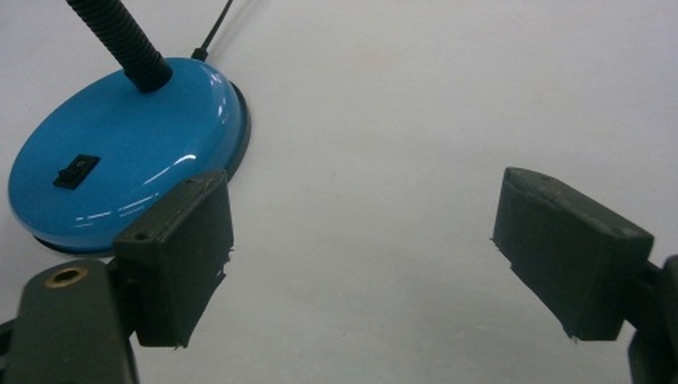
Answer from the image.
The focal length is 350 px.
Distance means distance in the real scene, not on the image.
distance between pixel (195,106) and pixel (333,93)	8.1 cm
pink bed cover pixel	not visible
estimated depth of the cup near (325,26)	can't see any cup
